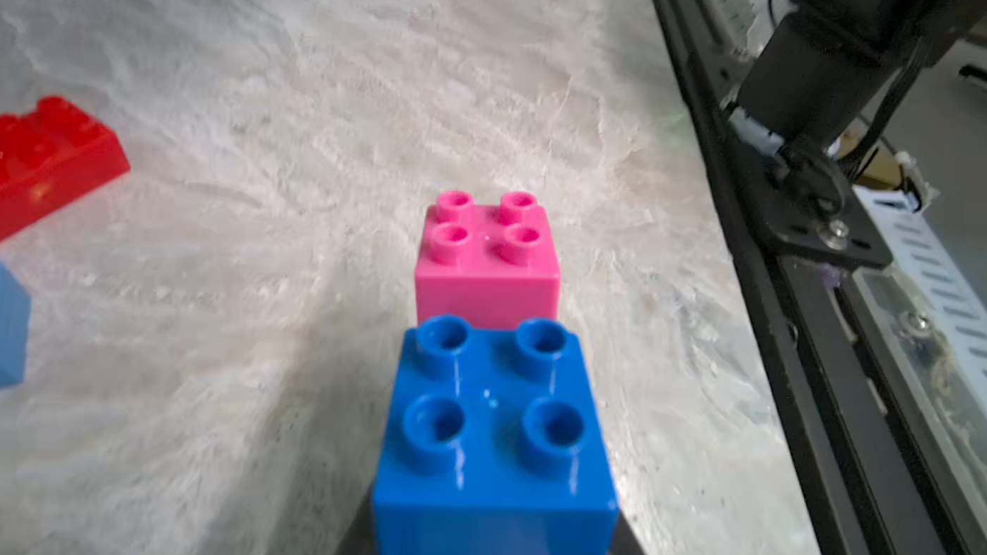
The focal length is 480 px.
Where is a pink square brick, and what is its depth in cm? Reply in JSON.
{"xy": [484, 257], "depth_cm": 9.9}
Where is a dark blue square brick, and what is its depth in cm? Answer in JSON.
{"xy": [492, 455], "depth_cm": 6.5}
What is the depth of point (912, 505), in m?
0.162
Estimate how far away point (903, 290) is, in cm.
22.4
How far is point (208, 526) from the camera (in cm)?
12.9
